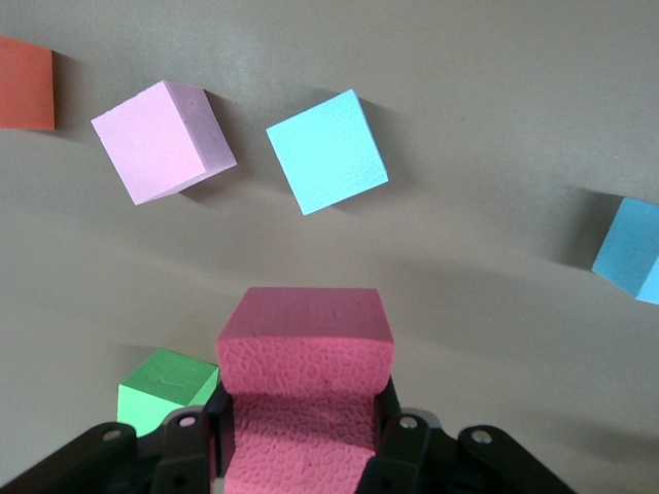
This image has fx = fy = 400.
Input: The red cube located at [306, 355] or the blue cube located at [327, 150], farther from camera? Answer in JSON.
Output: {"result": "blue cube"}
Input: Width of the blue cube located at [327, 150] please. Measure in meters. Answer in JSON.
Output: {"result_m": 0.061}
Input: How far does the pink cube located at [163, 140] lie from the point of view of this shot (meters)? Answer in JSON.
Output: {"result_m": 0.263}
